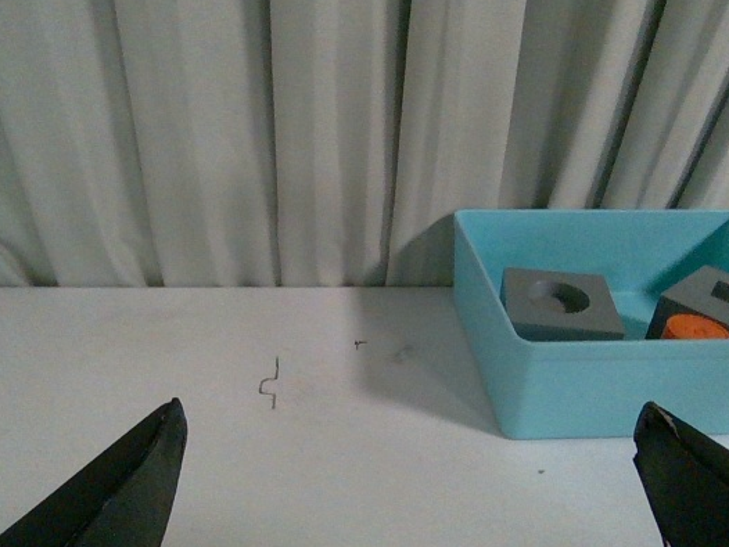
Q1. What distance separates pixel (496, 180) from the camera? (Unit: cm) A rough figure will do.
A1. 57

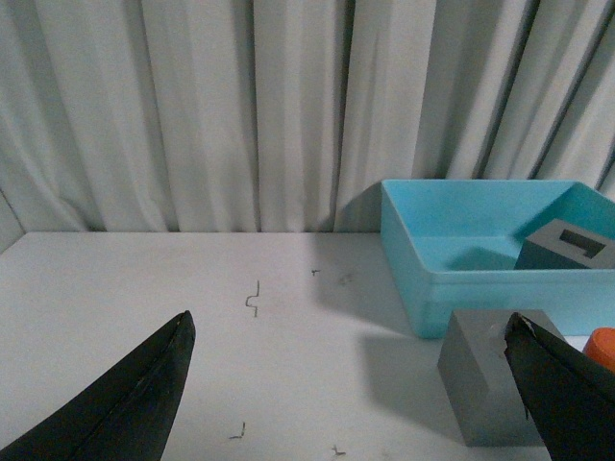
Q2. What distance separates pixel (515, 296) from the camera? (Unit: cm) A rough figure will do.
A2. 40

